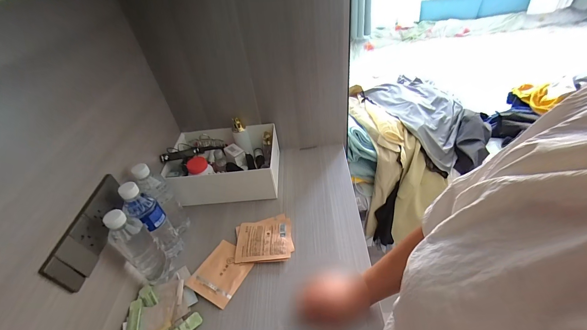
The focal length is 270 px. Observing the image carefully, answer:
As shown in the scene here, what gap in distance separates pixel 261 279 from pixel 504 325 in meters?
0.464

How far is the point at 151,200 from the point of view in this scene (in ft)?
1.804

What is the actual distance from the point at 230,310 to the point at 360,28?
198.0cm

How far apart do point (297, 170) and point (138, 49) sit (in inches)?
21.99

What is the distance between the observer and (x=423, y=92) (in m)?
1.200

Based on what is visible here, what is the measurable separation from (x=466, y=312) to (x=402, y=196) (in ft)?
2.574

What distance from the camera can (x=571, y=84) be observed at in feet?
3.586

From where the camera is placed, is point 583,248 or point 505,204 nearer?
point 583,248

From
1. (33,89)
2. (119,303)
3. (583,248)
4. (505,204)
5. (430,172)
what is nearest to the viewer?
(583,248)

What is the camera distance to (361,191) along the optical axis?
1032mm

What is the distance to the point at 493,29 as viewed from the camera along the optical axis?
202.0cm

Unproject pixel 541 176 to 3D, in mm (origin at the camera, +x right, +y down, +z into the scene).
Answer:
(183, 8, 198)

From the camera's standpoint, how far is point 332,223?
2.219ft

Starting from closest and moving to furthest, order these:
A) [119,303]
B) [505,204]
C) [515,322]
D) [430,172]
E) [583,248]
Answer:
[583,248] < [515,322] < [505,204] < [119,303] < [430,172]

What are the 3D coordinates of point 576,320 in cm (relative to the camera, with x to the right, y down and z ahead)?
(16.5, 9.1, 15.7)

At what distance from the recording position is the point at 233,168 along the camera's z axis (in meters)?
0.715

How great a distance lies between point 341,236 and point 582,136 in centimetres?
50.2

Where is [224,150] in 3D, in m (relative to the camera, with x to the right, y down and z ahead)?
(-0.191, -0.039, 0.753)

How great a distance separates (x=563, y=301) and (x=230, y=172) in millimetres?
607

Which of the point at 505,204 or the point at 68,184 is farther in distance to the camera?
the point at 68,184

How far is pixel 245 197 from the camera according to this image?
738 millimetres

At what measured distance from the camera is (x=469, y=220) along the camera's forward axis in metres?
0.247

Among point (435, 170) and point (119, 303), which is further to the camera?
point (435, 170)
